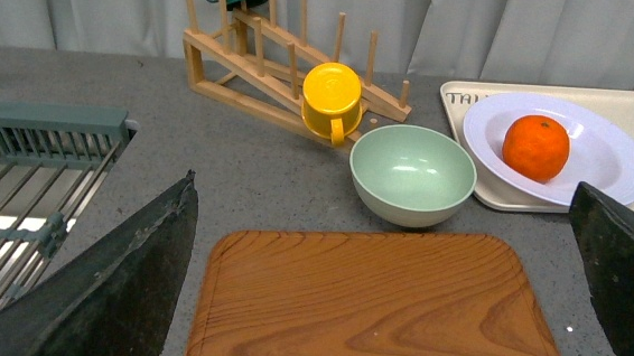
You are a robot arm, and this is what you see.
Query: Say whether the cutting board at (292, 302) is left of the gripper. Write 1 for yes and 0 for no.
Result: 1
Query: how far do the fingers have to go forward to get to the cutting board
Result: Roughly 6.9 in ahead of the tips.
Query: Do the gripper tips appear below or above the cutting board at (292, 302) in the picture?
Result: In the picture, the gripper tips are above the cutting board at (292, 302).
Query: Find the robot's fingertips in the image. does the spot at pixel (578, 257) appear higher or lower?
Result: The spot at pixel (578, 257) is lower in the image.
